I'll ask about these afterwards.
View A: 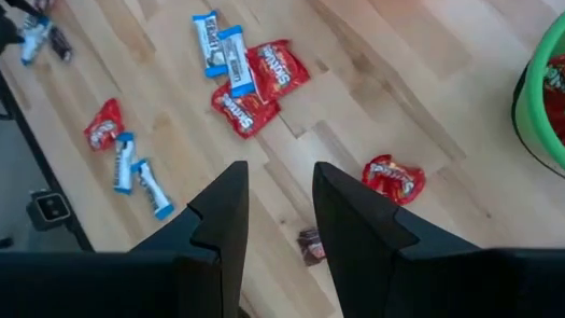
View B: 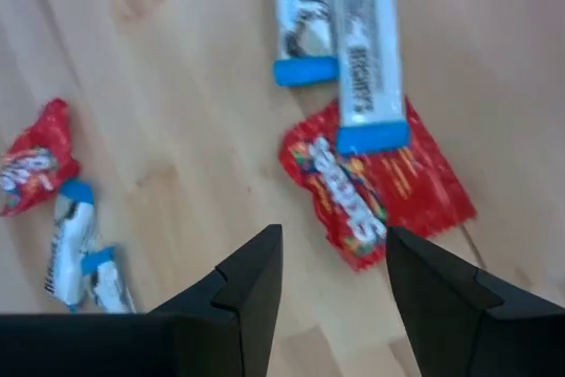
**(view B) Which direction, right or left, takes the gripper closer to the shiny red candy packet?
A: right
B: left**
B: left

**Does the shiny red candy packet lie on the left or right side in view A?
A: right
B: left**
A: right

